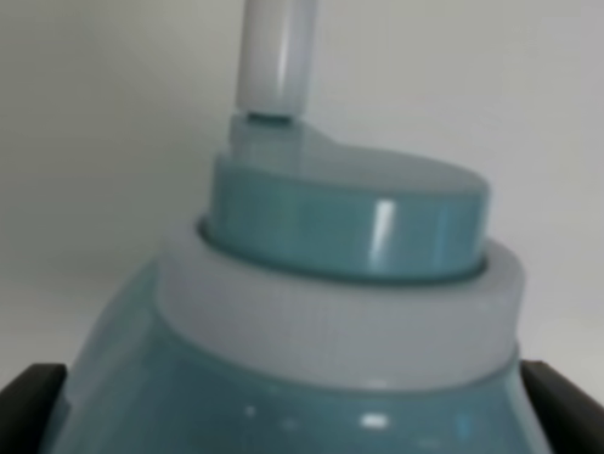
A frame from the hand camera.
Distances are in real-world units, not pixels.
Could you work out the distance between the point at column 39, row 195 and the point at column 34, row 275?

Approx. 25 mm.

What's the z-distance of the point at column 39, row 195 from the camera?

Approx. 221 mm.

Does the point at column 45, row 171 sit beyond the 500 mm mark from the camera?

No.

